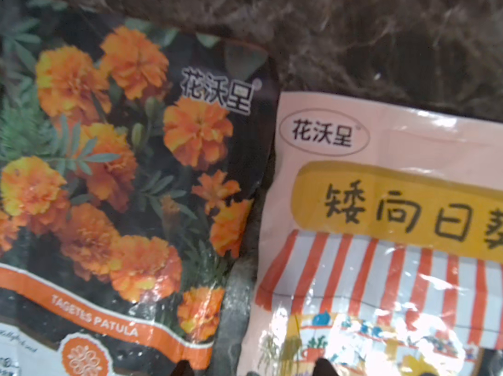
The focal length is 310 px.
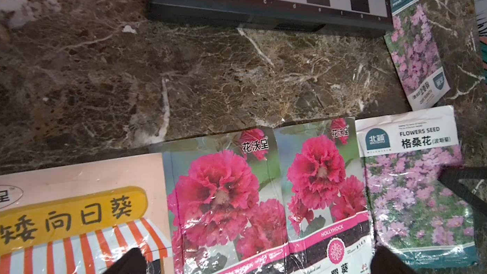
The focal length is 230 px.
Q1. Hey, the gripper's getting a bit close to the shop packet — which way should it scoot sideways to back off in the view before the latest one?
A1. left

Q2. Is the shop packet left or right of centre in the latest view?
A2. left

